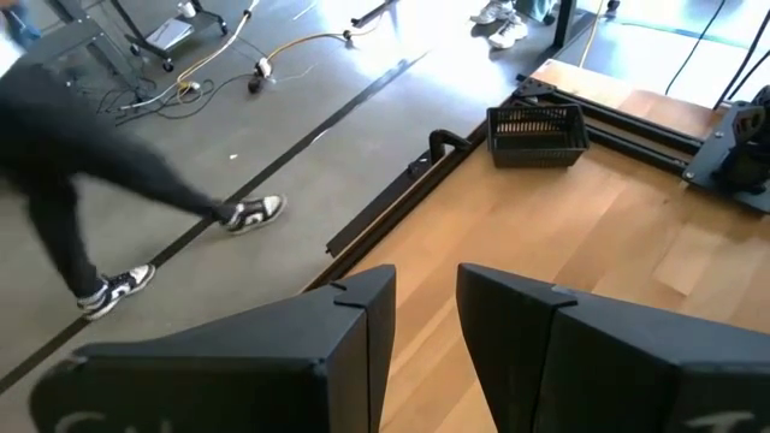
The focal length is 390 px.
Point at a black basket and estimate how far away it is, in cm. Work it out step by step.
Location: (535, 137)
Endpoints: (487, 135), (586, 135)
Size in pixels = 586 − 487 = 99 px
Physical size ≈ 16.5 cm
Distance from the camera = focal length × physical size ÷ size in pixels = 390 × 16.5 ÷ 99 = 65.0 cm
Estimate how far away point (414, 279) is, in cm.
59.4
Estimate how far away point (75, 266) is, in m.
1.578
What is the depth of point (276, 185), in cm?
216.4
